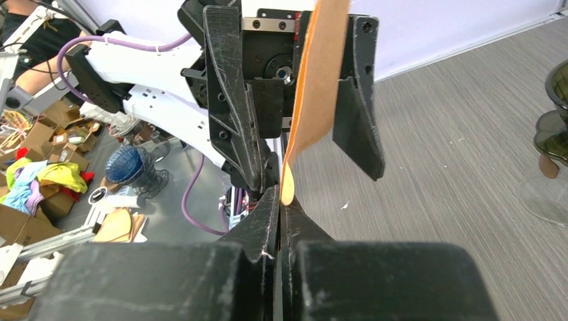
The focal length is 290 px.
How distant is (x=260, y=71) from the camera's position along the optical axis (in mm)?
234

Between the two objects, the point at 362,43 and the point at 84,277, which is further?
the point at 362,43

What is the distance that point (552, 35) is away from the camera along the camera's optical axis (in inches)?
23.52

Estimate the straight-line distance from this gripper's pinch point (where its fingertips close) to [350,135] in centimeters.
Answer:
9.4

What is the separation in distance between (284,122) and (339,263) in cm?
22.0

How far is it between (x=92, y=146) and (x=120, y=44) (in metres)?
2.958

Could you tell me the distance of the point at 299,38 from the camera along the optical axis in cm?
21.8

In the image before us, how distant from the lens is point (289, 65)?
23.6cm

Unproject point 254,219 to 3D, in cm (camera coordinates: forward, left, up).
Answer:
(10.0, 1.1, -2.0)

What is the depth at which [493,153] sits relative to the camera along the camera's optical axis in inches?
19.26

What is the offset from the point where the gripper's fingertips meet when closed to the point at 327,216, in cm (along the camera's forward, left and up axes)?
(38.4, -7.9, -8.4)

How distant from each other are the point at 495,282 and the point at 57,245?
37.47 inches

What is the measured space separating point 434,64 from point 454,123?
19.8 centimetres

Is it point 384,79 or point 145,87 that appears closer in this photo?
point 145,87

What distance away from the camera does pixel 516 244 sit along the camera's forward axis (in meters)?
0.397

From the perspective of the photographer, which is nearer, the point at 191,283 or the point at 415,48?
the point at 191,283

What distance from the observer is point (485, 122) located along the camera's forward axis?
53.1 centimetres

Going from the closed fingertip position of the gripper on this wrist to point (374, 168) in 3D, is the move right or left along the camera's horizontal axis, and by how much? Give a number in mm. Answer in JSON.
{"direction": "right", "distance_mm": 62}

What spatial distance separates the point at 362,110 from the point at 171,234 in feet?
1.897

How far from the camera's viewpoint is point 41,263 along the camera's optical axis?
30.94 inches

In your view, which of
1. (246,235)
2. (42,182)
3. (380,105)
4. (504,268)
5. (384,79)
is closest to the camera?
(246,235)

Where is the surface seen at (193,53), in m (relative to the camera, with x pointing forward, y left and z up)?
(0.374, 0.120, 0.140)

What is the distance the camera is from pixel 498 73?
58.9cm

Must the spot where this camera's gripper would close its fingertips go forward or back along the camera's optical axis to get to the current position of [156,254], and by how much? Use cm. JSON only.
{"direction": "back", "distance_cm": 11.6}

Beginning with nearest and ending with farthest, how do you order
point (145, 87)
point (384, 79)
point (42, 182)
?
point (145, 87), point (384, 79), point (42, 182)

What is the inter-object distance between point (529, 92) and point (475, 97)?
0.086 meters

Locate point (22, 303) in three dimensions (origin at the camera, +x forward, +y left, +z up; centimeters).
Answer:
(74.7, 68.3, -36.8)
